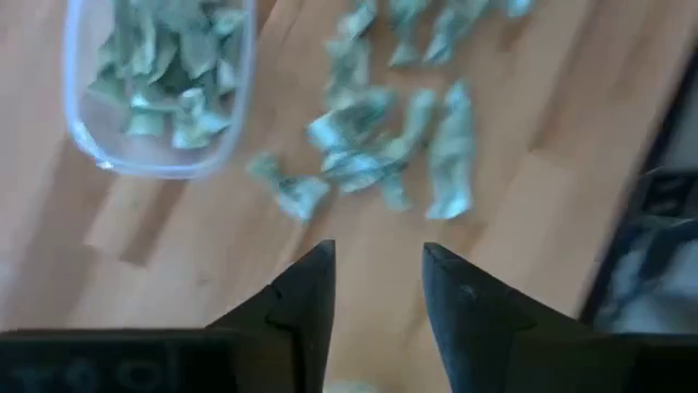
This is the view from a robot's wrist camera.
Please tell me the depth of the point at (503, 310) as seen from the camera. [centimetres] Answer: It's roughly 6.6 centimetres from the lens.
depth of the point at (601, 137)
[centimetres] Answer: 29.0 centimetres, roughly.
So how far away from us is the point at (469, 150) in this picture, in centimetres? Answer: 27.0 centimetres from the camera.
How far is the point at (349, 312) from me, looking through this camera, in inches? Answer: Its depth is about 10.4 inches.
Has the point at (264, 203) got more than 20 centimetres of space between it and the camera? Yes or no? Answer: Yes.
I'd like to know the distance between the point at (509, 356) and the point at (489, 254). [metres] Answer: roughly 0.232 metres
